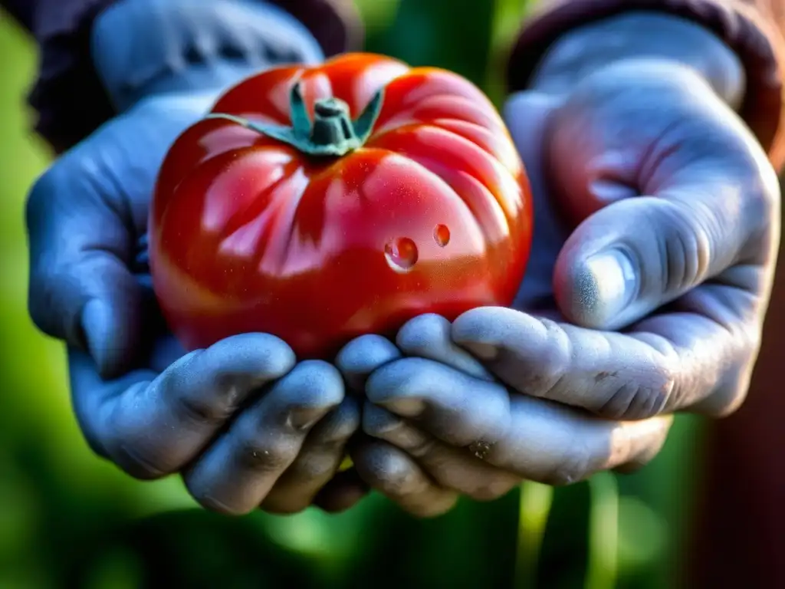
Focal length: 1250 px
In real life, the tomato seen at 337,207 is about 9.8 centimeters long.
